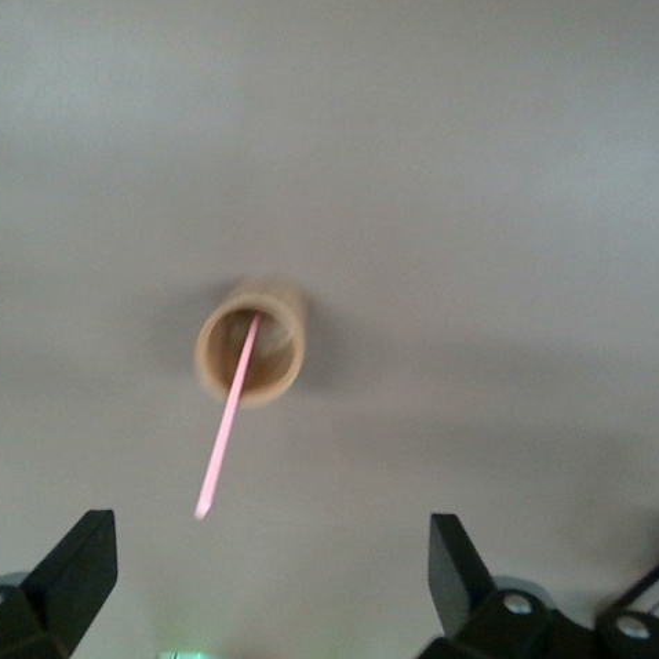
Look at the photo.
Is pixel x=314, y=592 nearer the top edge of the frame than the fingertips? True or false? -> false
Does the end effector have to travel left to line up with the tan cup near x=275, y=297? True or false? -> true
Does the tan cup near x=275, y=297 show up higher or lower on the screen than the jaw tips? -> higher
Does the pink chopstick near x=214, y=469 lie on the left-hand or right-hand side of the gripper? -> left
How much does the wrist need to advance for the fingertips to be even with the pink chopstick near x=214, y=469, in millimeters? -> 187 mm
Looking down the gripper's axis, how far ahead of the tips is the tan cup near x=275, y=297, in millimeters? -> 258 mm
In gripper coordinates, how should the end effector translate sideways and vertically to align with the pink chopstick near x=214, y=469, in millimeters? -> left 54 mm, then down 55 mm
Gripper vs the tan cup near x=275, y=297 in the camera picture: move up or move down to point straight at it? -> up
